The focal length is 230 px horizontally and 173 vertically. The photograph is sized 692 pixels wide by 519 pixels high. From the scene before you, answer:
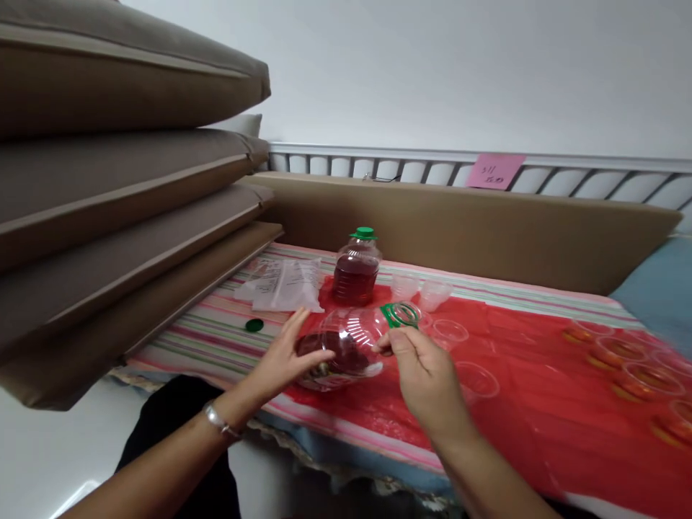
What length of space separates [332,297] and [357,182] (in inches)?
22.51

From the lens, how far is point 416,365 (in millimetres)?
207

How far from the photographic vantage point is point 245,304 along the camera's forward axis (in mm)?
589

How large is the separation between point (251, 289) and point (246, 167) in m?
0.447

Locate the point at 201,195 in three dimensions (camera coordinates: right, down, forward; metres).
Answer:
(-0.346, -0.201, 0.508)

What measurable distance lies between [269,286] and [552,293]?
0.935 meters

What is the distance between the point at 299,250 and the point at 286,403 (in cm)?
66.2

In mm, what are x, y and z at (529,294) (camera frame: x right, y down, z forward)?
(589, 151, 787)

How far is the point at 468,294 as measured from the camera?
0.726 meters

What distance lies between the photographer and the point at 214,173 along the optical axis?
470mm

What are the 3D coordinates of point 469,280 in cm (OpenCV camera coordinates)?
(43.0, 10.0, 83.8)

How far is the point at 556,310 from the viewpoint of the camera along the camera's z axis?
2.331 ft

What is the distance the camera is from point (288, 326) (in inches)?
12.25

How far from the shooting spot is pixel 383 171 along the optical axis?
93.0 centimetres

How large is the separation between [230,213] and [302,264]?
11.45 inches

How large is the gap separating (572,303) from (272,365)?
0.934 metres

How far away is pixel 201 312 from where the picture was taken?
555 mm

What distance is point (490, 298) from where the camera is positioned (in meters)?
0.727
